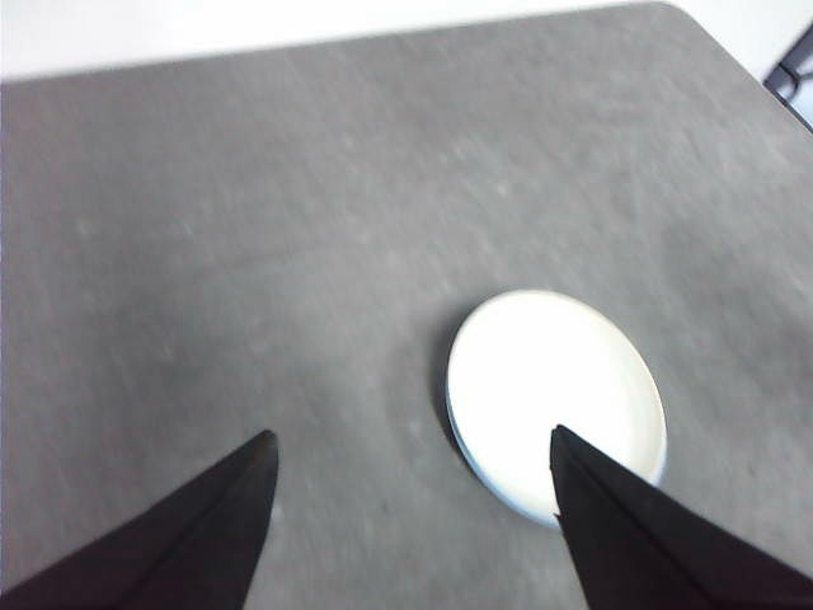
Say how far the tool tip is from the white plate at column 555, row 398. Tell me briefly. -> About 0.429 m.
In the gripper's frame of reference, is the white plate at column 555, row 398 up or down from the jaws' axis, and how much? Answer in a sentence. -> Move the gripper 0.194 m down.
